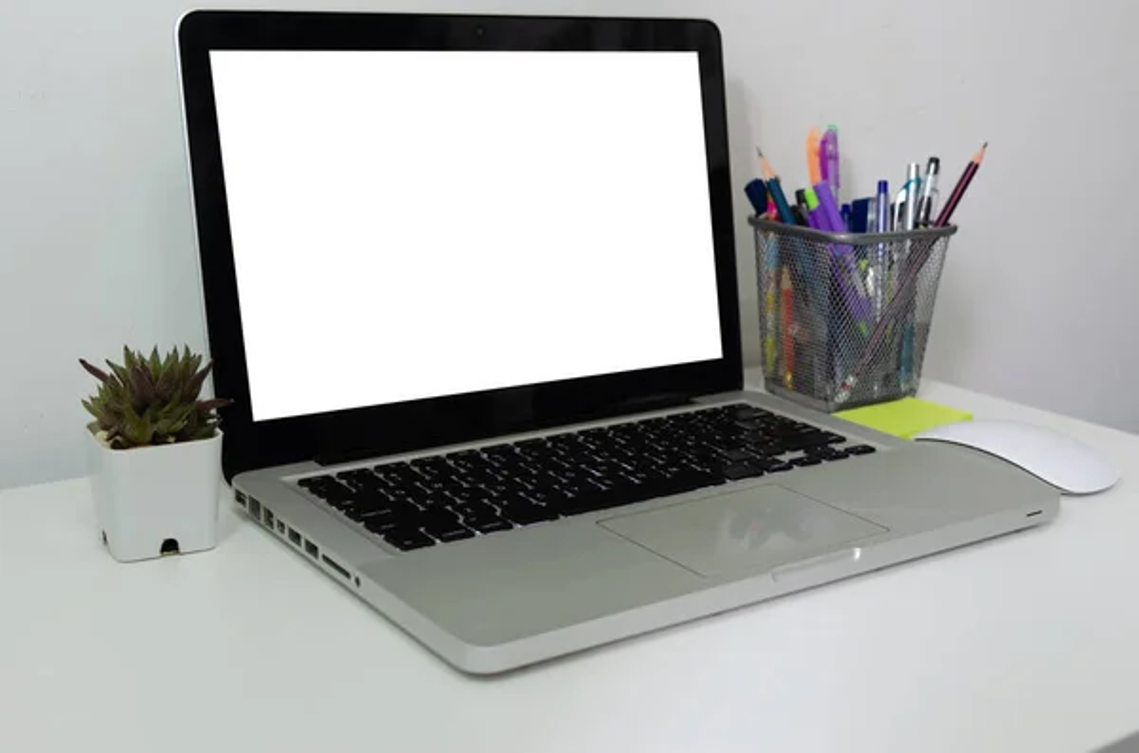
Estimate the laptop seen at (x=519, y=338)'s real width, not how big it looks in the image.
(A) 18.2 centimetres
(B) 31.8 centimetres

B

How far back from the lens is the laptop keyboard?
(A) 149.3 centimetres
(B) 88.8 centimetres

B

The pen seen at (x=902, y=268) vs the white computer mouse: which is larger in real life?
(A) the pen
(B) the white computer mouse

A

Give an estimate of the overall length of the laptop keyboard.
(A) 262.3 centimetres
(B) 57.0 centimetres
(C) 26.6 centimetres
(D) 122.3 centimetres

C

